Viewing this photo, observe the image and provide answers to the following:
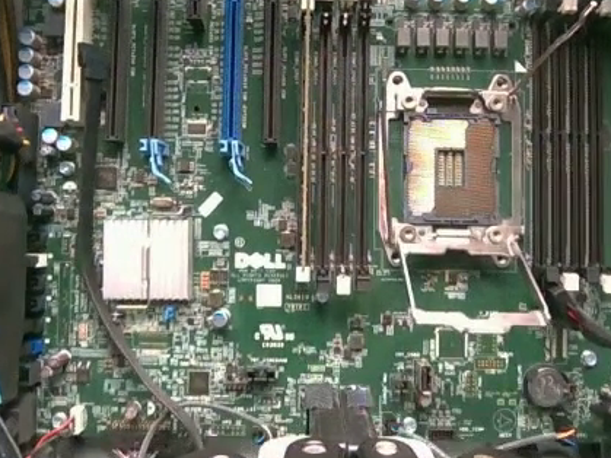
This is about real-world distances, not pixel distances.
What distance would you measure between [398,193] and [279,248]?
0.070 metres

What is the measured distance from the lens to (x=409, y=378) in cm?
30.1

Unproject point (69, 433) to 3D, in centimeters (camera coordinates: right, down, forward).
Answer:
(-12.1, 10.5, 29.2)

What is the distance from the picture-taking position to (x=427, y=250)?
29.0 cm

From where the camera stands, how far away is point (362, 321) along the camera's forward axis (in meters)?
0.302

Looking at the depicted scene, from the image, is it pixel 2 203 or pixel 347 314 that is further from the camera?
pixel 347 314

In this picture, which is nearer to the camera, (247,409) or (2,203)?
(2,203)

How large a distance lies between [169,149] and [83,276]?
80 millimetres

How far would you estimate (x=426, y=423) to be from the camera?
11.82 inches

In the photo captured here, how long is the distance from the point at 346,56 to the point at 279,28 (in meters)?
0.038

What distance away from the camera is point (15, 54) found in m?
0.300

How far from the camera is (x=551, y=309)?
30.0cm

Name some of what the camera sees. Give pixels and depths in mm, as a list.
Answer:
- motherboard (282, 308): 302 mm
- empty processor socket (451, 171): 303 mm

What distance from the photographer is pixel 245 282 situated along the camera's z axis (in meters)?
0.302

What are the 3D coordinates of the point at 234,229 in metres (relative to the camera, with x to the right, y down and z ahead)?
(-0.038, 0.000, 0.304)

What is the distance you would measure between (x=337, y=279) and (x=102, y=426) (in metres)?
0.145

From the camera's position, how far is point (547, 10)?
291 millimetres
